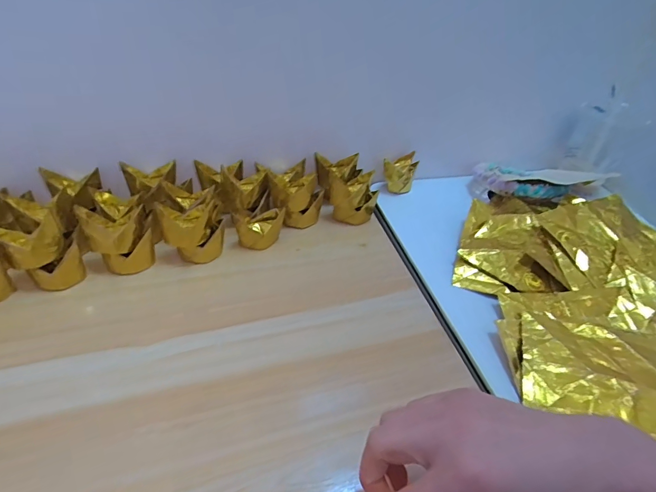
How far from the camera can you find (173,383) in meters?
0.333

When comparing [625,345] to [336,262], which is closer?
[625,345]

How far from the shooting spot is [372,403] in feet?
1.065

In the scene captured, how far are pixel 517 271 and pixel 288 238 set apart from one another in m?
0.265

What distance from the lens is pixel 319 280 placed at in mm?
438

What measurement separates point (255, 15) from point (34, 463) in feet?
3.171

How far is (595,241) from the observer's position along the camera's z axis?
44.0 centimetres

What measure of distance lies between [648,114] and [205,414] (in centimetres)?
63.4

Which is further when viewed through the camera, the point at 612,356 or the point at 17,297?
the point at 17,297

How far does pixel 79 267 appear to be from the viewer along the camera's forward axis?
39.2 centimetres

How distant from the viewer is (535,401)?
0.317m

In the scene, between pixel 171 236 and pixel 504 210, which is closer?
pixel 171 236

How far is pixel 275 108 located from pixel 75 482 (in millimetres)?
916

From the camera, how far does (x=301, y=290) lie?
17.01 inches

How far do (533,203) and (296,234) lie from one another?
12.27 inches

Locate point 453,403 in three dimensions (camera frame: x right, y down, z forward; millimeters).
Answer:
(75, 93, 229)

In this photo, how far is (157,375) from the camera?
0.338m

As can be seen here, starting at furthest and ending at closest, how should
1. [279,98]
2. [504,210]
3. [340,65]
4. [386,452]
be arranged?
[279,98] → [340,65] → [504,210] → [386,452]

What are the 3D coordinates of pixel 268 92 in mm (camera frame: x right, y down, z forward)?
(-154, -399, 1016)

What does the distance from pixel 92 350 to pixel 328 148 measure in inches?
30.19

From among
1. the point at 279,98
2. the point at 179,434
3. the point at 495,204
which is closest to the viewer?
the point at 179,434

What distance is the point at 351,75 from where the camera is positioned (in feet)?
2.964

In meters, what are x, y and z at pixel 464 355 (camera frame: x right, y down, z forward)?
(0.129, 0.103, 0.364)
